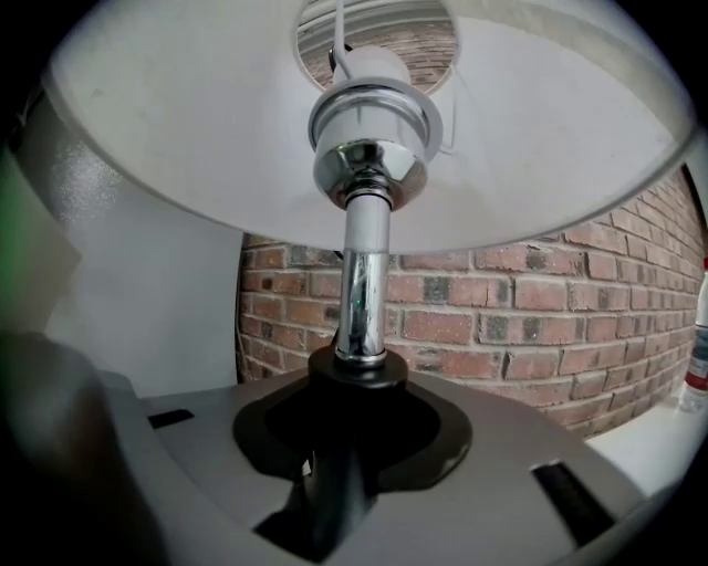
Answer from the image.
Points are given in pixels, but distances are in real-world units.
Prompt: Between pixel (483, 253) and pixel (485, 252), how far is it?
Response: 3 mm

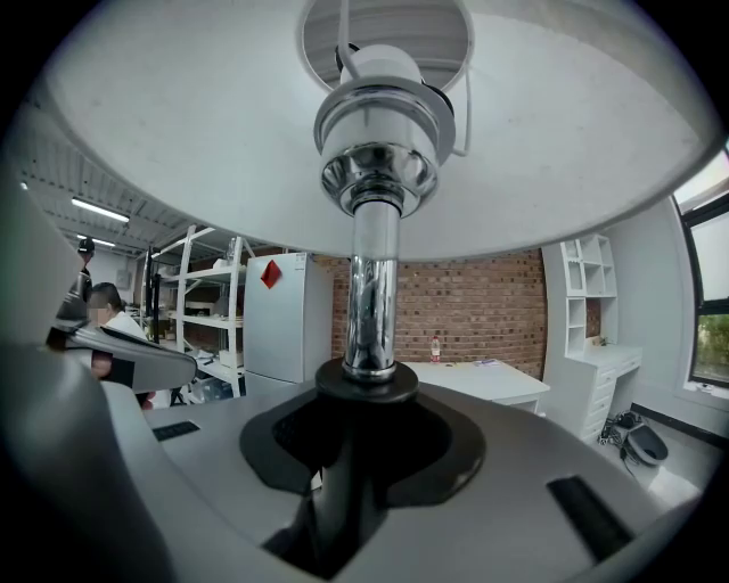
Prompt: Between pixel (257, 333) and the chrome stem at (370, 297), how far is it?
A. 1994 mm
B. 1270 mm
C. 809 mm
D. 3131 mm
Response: B

